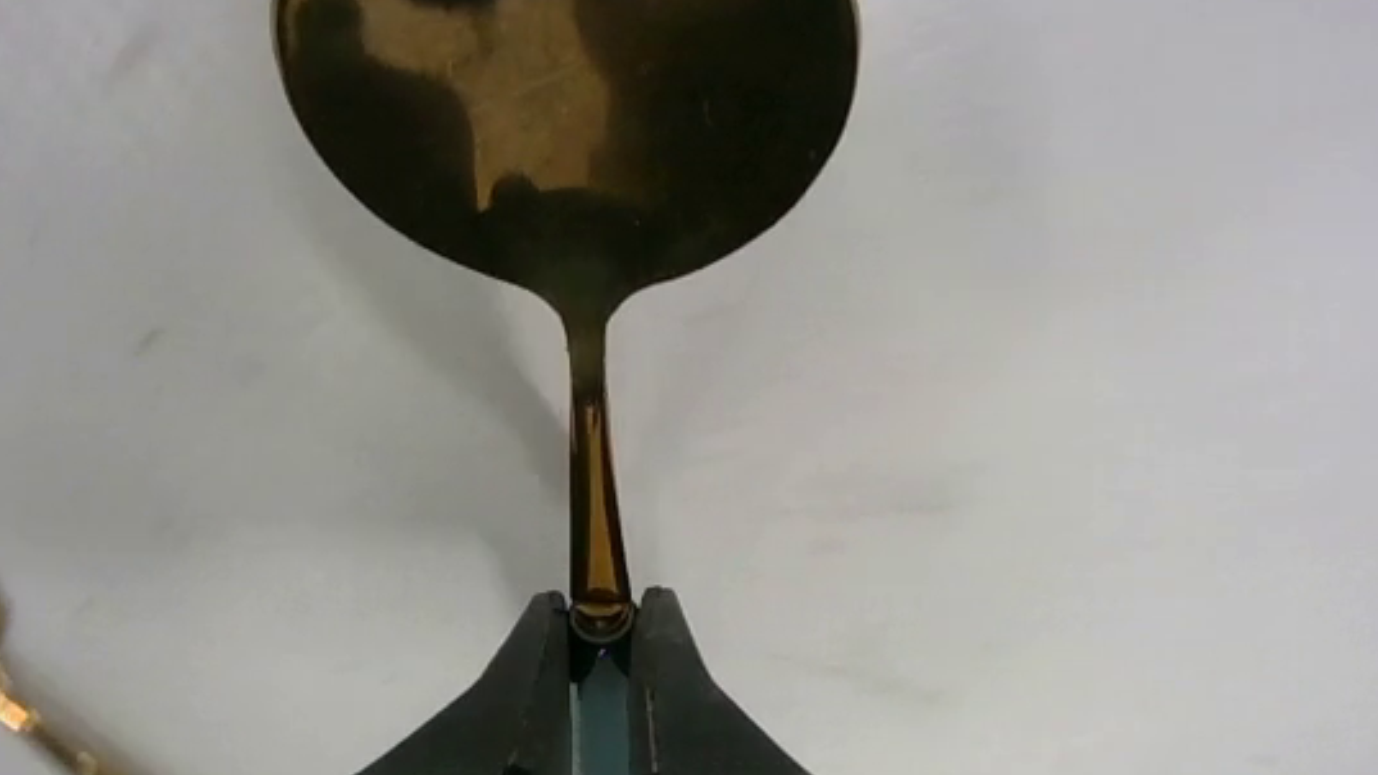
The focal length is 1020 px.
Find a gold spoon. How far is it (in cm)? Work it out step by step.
Location: (576, 70)
Opposite edges: (461, 263), (855, 48)
Size in pixels = sqrt((855 - 461)**2 + (263 - 48)**2) = 449 px
Actual size ~ 5.1 cm
Depth = focal length * actual size / size in pixels = 1020 * 5.1 / 449 = 11.6 cm
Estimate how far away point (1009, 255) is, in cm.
15.1
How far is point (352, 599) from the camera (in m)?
0.17
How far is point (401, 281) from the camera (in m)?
0.13
